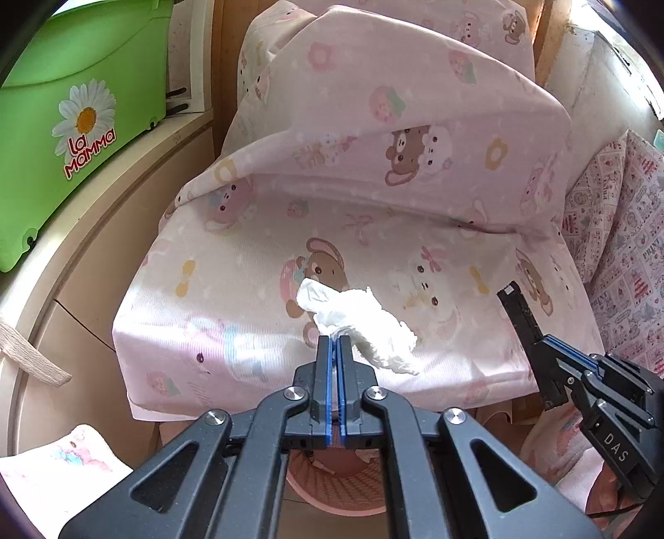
Q: Which of point (401, 422) and point (148, 419) is at the greater distance from the camera?
A: Point (148, 419)
Q: Tell me the distance between the camera and point (257, 336).
A: 162 millimetres
Q: Give me the depth of point (524, 175).
A: 207 millimetres
Q: Estimate how far point (257, 336) lies from point (524, 175) in the physical scene.
A: 311 millimetres
Q: Is point (247, 160) further back in the scene than point (173, 343)? Return a boolean.
A: True
Q: What's the camera's distance to point (503, 357)?
A: 175 millimetres
